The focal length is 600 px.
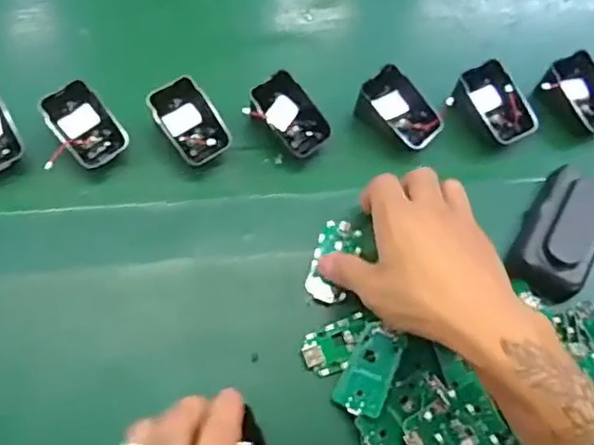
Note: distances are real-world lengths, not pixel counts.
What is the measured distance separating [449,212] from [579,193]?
13.2cm

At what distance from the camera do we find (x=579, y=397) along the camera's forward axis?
0.326m

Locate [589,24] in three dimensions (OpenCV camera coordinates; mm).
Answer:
(277, -194, 615)

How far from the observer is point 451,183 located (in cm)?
44.1

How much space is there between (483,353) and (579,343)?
0.139m

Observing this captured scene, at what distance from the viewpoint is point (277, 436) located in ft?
1.716

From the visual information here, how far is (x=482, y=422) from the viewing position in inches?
15.90

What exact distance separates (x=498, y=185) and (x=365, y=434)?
0.299 m

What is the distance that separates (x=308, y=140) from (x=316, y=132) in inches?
0.41

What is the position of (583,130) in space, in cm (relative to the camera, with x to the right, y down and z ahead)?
(24.0, -8.1, 55.1)

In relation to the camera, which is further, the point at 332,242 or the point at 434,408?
the point at 332,242

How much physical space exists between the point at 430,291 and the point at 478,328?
32 mm

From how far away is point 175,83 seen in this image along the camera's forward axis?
1.502 feet

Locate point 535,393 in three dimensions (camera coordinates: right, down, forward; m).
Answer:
(0.115, 0.084, 0.327)

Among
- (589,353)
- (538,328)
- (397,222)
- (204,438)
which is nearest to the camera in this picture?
(204,438)

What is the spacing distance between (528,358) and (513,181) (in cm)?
28.7

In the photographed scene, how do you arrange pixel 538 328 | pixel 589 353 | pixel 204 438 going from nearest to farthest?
pixel 204 438 < pixel 538 328 < pixel 589 353

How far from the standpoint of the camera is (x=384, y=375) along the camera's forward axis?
40.8 cm

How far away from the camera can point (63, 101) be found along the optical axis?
443mm

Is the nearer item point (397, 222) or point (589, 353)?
point (397, 222)

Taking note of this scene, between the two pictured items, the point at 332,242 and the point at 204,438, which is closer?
the point at 204,438

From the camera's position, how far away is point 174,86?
45.8cm

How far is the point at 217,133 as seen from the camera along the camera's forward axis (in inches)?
18.39
